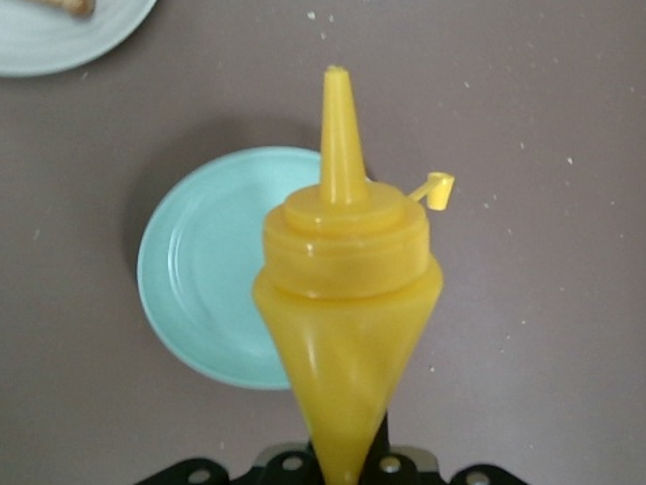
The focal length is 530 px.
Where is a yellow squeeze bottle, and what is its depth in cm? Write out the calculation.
Pixel: (350, 279)
Opposite edges: (254, 286), (417, 338)
Apparent size = sqrt((417 - 254)^2 + (338 - 286)^2) = 171 px
Real size: about 3.8 cm
Depth = focal length * real size / apparent size = 530 * 3.8 / 171 = 11.8 cm
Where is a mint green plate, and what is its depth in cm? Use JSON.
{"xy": [201, 252], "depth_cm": 38.9}
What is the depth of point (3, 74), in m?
0.30
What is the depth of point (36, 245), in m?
0.37
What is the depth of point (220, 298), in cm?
40.8
